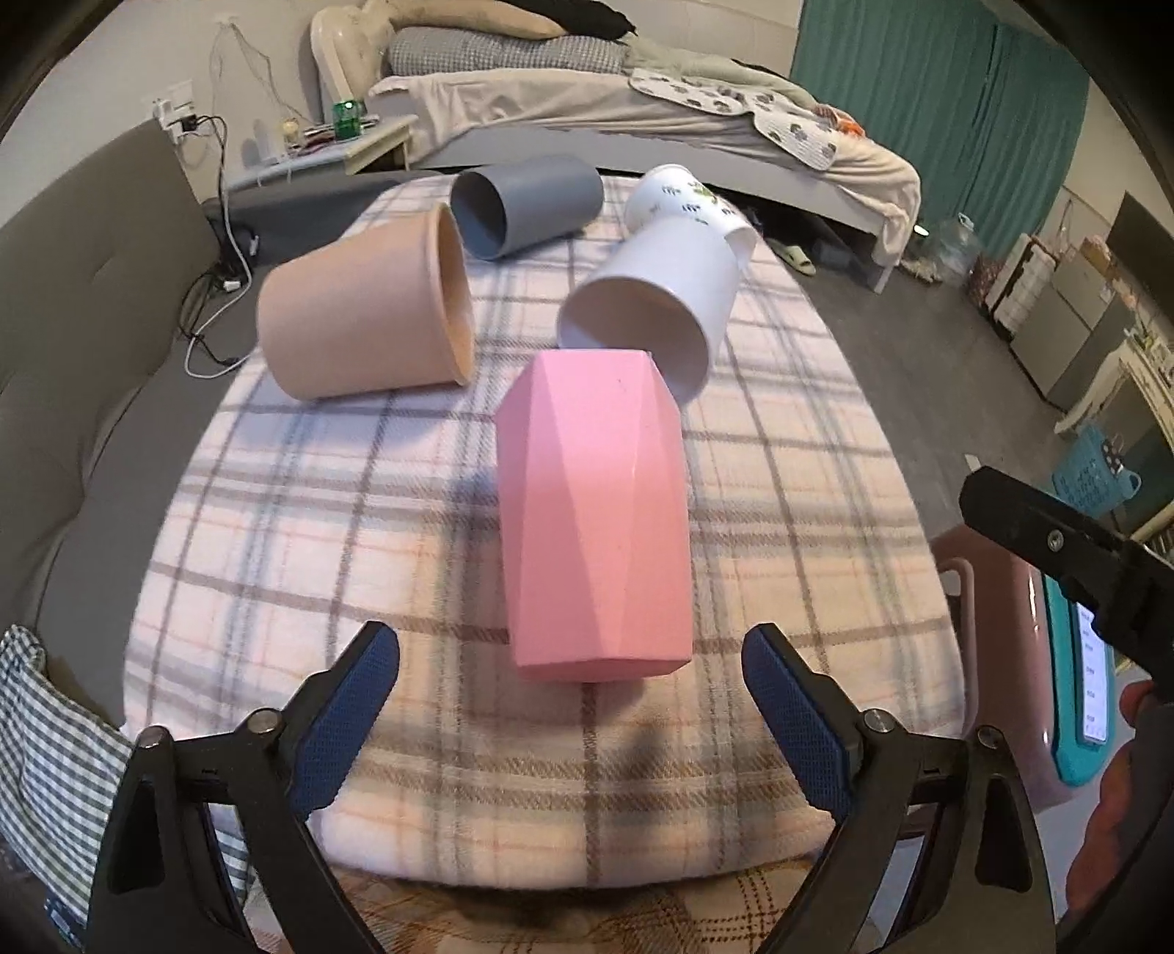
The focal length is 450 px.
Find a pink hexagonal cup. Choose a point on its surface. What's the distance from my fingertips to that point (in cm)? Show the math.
Where the fingertips would meet: pixel (569, 619), depth: about 13.1 cm
Pink hexagonal cup: pixel (593, 505), depth: about 11.6 cm
Ahead = object depth - fingertip depth = 11.6 - 13.1 = -1.5 cm
Right of the fingertips: about 0.6 cm
Down from the fingertips: about -3.4 cm
Total distance = sqrt(ahead^2 + right^2 + down^2) = sqrt((-1.5)^2 + 0.6^2 + (-3.4)^2) = 3.8 cm
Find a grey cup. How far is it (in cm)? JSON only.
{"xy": [511, 207], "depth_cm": 24.3}
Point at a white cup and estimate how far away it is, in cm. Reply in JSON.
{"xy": [666, 190], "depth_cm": 26.0}
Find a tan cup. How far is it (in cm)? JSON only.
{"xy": [368, 312], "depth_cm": 15.4}
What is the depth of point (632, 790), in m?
0.123
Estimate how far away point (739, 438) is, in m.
0.206
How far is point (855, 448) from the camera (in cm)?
21.0
